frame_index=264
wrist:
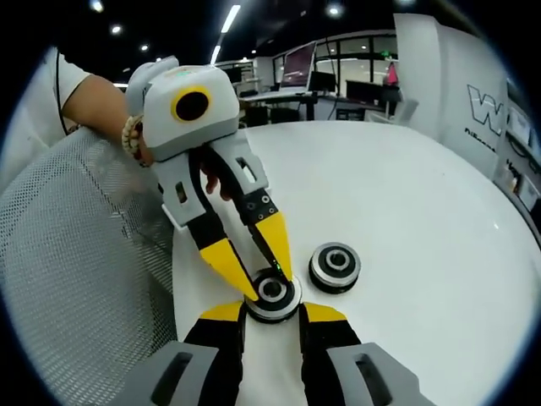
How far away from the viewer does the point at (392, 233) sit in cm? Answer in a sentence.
It's about 17.6 centimeters away.

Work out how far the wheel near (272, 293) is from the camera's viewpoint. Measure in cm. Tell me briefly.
Looks like 11.8 centimeters.

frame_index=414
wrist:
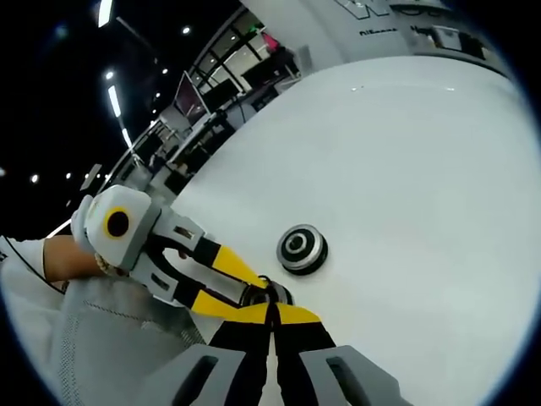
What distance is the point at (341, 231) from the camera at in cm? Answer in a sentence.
It's roughly 15.4 centimeters from the lens.

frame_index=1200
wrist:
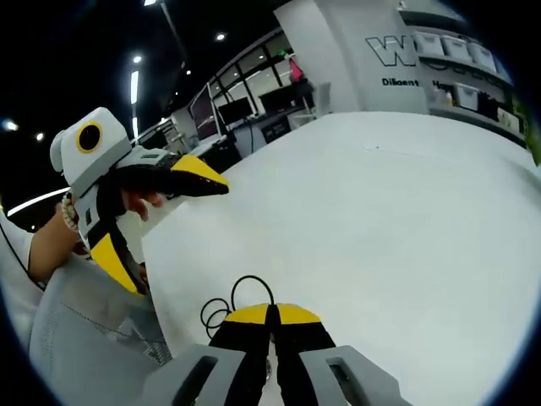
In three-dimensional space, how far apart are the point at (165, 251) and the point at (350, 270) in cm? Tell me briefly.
Just about 37.4 centimeters.

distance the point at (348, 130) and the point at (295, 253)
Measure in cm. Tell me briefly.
approx 57.4 centimeters

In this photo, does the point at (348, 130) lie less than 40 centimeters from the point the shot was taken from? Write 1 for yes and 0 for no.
0

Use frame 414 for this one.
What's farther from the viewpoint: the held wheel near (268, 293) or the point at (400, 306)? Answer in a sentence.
It's the held wheel near (268, 293).

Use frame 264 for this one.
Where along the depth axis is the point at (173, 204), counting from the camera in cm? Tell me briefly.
Roughly 11.1 centimeters.

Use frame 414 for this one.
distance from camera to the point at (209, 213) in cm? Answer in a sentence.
That's 32.2 centimeters.

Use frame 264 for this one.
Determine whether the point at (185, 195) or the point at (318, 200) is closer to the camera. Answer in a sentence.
The closer one is the point at (185, 195).

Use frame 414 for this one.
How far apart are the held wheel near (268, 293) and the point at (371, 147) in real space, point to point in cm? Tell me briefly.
Approximately 20.8 centimeters.

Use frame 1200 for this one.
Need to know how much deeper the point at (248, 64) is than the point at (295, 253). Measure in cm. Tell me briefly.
265.9 centimeters behind.

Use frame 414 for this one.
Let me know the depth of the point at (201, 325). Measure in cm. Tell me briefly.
Close to 16.8 centimeters.

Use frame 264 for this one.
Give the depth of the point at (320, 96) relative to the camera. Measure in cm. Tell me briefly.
208.7 centimeters from the camera.

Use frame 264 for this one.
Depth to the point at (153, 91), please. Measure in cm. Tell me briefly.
7.2 centimeters, roughly.

